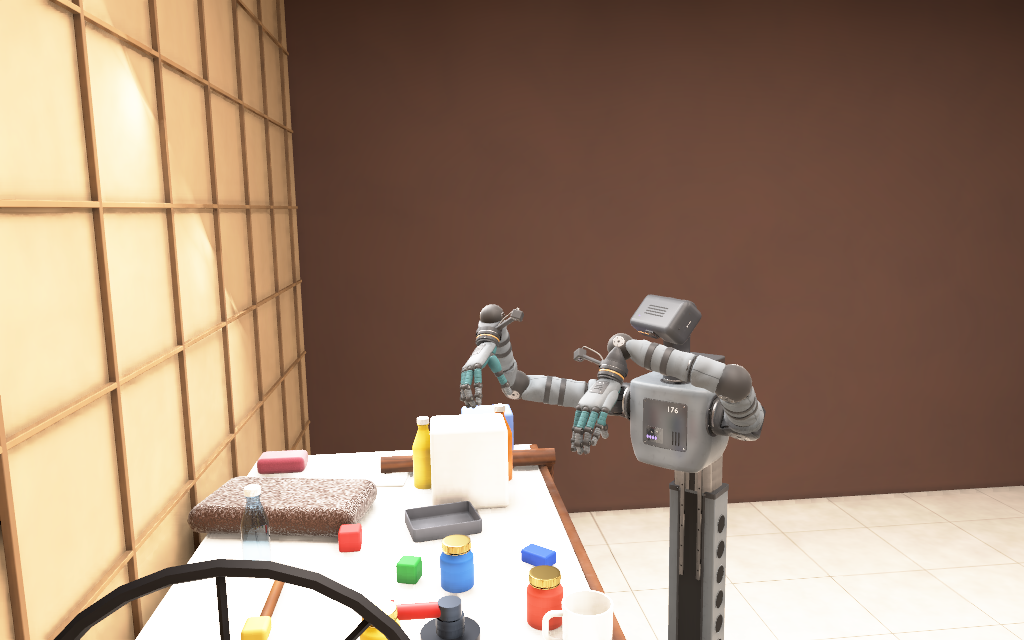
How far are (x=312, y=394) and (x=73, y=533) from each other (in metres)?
2.49

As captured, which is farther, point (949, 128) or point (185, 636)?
point (949, 128)

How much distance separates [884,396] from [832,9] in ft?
6.82

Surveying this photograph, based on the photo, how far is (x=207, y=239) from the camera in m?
2.14

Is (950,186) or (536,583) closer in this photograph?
(536,583)

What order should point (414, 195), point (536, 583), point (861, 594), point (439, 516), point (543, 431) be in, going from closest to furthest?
point (536, 583) < point (439, 516) < point (861, 594) < point (414, 195) < point (543, 431)

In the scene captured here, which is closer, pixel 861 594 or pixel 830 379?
pixel 861 594

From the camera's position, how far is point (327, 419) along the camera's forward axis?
12.467 ft

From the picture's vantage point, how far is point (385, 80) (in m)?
3.59

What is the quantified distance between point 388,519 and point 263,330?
1.21m

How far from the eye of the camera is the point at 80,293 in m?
1.35

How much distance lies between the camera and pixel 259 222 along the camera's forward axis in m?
2.80

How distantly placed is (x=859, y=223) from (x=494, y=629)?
3.37 meters

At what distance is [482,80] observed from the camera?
3.64m

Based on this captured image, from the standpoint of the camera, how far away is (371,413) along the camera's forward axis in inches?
150.41

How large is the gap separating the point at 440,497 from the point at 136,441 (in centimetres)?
72.9

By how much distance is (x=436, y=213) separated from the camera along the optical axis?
3709 mm

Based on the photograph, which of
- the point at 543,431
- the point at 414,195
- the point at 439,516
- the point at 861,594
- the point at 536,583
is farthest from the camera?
the point at 543,431

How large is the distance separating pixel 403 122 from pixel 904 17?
262.5 centimetres

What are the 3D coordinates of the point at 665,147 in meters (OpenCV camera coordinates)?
(0.782, -0.879, 3.786)

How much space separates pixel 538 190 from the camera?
3748 mm

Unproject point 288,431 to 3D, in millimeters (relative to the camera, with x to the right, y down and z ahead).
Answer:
(-969, 483, 3221)

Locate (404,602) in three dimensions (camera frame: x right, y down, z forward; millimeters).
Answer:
(-215, 565, 1488)
